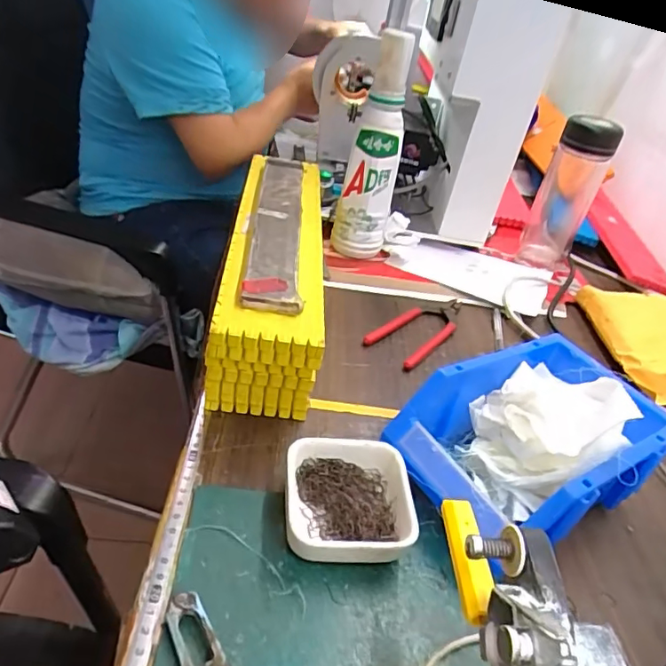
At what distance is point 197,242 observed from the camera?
81.5 centimetres

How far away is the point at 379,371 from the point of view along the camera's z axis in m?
0.497

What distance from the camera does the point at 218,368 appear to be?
1.267 feet

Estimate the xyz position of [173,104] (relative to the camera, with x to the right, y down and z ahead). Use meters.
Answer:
(-0.207, -0.297, 0.683)

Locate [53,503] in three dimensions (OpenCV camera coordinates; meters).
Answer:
(-0.207, 0.127, 0.390)

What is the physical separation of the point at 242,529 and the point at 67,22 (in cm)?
92.0

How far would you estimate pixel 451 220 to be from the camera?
675mm

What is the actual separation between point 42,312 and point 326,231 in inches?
17.91

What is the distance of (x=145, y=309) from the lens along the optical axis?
76.6cm

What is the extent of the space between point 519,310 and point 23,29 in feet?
3.269

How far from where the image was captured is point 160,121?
2.333 feet

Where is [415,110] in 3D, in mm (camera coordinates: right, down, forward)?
(122, -329, 779)

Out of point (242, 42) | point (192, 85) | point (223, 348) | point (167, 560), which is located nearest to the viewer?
point (167, 560)

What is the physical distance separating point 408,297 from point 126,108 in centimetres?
47.9

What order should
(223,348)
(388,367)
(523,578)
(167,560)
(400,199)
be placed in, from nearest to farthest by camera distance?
(523,578) → (167,560) → (223,348) → (388,367) → (400,199)

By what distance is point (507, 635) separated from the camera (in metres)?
0.174

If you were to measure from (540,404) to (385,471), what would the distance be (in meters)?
0.127

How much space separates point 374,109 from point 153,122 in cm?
32.7

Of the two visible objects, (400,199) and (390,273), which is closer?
(390,273)

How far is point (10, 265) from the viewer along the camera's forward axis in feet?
2.498

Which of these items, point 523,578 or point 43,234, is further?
point 43,234

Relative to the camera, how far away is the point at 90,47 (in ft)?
2.402

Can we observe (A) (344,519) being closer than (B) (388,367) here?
Yes
